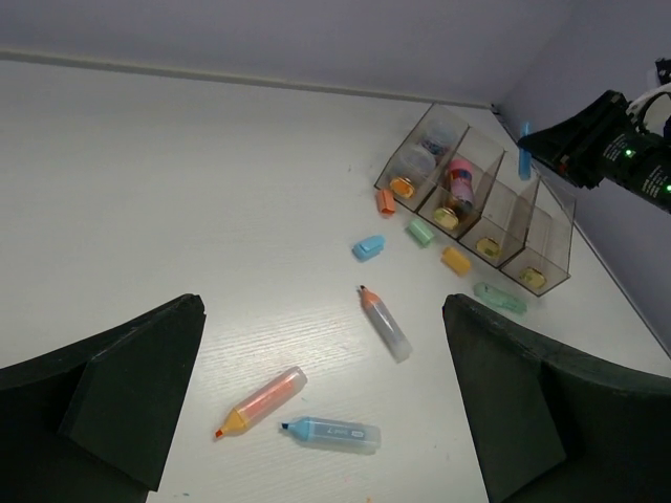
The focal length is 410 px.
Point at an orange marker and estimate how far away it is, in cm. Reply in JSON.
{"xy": [276, 393], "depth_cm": 40.8}
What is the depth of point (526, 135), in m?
0.54
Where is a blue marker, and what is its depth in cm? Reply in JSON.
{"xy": [339, 435], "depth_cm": 40.5}
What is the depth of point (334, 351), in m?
0.47
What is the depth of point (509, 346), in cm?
9.5
